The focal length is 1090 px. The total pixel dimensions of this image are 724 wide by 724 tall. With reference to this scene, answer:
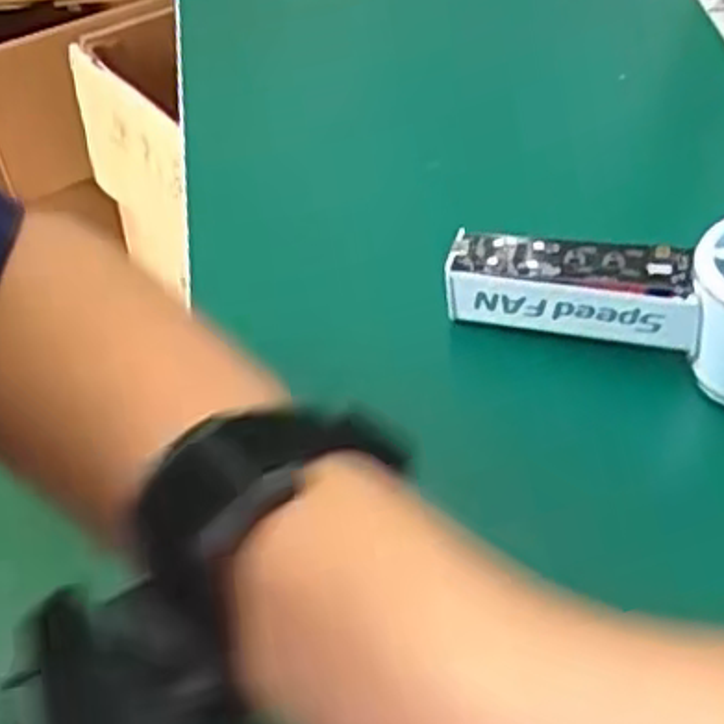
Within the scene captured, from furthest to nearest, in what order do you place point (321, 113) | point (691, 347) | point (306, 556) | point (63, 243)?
point (321, 113) > point (691, 347) > point (63, 243) > point (306, 556)

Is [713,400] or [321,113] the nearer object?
[713,400]

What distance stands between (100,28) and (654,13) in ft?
2.293

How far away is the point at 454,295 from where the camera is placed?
43.6 cm

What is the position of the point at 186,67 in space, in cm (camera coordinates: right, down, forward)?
(-11.3, -19.0, 70.9)

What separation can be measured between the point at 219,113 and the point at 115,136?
466mm

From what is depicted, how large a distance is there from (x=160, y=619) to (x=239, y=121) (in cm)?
57.2

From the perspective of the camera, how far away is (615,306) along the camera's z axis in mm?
414

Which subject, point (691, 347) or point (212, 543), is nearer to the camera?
point (212, 543)

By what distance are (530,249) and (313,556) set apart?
0.799ft

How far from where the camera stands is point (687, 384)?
1.418 ft

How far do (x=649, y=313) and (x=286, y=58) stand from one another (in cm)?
37.6

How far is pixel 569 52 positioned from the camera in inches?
27.31

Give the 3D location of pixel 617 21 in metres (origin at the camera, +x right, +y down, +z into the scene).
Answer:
(0.159, -0.211, 0.669)

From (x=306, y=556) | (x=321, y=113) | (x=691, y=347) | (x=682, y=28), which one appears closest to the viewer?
(x=306, y=556)

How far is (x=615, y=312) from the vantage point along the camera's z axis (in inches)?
16.37

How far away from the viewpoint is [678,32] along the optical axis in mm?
668

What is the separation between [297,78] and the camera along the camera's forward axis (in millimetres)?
720

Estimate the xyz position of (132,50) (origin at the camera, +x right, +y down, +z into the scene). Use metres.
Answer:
(-0.244, -0.332, 1.176)

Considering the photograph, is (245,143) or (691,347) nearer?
(691,347)

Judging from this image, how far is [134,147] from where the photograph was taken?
118.4 cm

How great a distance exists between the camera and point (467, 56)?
0.703 metres

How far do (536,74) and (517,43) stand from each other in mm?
30
